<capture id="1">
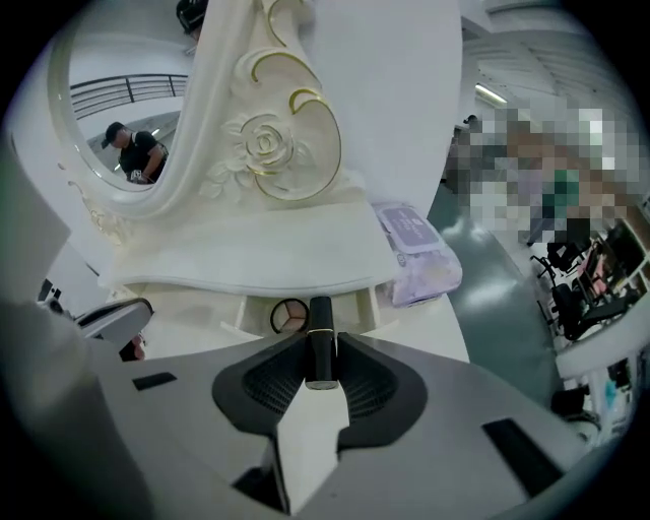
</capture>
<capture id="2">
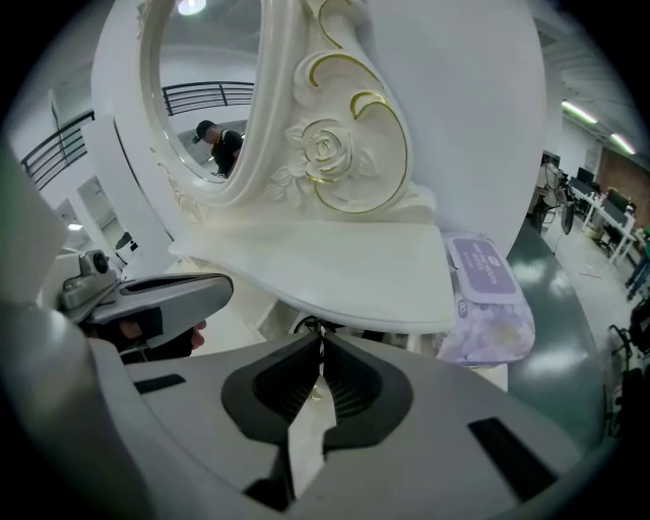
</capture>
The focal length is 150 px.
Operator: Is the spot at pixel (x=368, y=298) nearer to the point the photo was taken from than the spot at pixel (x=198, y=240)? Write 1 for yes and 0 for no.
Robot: 1
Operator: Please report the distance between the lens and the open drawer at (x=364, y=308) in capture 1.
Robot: Approx. 0.167 meters.
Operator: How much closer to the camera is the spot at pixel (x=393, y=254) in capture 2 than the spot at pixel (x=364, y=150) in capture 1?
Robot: 0.029 meters.
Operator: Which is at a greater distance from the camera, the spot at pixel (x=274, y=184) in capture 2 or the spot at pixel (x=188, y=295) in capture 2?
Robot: The spot at pixel (x=274, y=184) in capture 2.
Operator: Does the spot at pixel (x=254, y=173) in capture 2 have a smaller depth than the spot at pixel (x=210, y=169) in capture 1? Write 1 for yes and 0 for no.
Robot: 0
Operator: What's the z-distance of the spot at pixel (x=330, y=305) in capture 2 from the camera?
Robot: Approx. 0.122 meters.
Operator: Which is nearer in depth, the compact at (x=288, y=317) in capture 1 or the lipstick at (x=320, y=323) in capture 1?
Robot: The lipstick.
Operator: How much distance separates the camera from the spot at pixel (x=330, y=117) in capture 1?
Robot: Approx. 0.127 meters.
